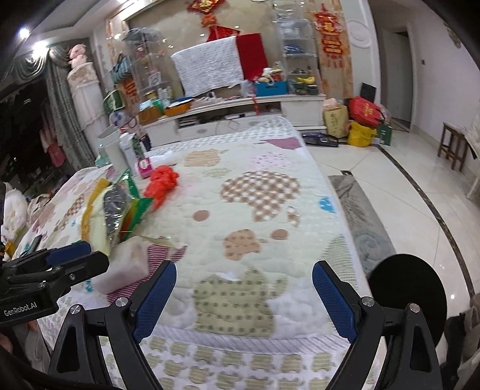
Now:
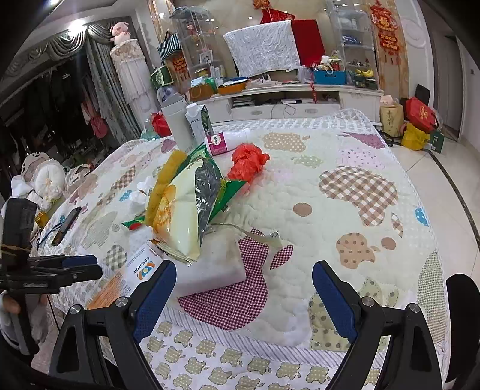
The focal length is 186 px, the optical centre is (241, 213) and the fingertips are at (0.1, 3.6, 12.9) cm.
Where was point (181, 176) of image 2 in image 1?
[97, 199]
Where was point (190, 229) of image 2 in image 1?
[101, 238]
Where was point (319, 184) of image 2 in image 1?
[221, 191]
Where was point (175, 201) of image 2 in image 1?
[91, 217]
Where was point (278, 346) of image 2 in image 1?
[170, 328]
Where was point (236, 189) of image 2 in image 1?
[147, 205]
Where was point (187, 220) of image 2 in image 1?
[99, 231]
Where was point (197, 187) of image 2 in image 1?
[105, 206]
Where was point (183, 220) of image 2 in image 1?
[97, 231]
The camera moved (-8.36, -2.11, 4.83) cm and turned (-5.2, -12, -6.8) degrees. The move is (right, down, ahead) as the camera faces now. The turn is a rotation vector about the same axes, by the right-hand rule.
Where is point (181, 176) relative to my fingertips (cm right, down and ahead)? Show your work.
In image 1: (97, 199)
Lens distortion: too large to triangulate
Estimated depth ≈ 17.0 cm
Right of the camera ≈ -5.7 cm
Down from the camera ≈ -3.6 cm
Offset = (right, down, depth) - fingertips = (-5.7, -3.6, 17.0) - (0.1, 3.6, 12.9) = (-5.8, -7.2, 4.1) cm
Between the fingers? no
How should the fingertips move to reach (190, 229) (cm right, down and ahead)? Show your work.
In image 1: (101, 238)
Lens distortion: too large to triangulate
Estimated depth ≈ 15.2 cm
Right of the camera = (x - centre x) · depth / focal length = (190 - 241) · 15.2 / 186 = -4.2 cm
Down from the camera = (y - centre y) · depth / focal length = (229 - 213) · 15.2 / 186 = 1.3 cm
Offset = (right, down, depth) - fingertips = (-4.2, 1.3, 15.2) - (0.1, 3.6, 12.9) = (-4.3, -2.3, 2.3) cm
Between the fingers? no
